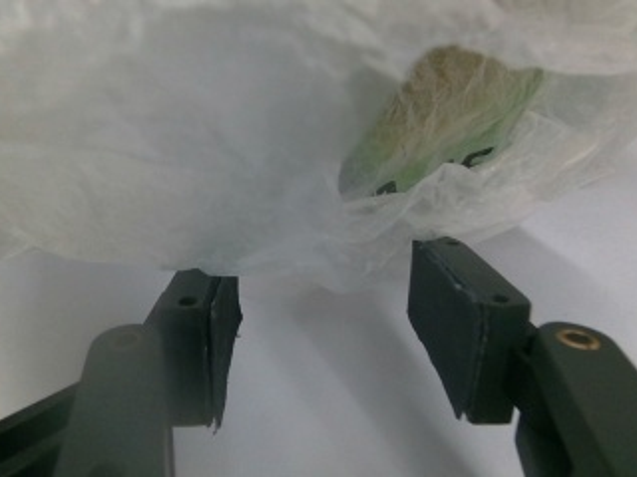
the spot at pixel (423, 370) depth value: 4.9 inches.
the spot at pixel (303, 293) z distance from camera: 5.7 inches.
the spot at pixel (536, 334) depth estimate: 2.7 inches.
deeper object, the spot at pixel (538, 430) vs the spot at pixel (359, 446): The spot at pixel (359, 446).
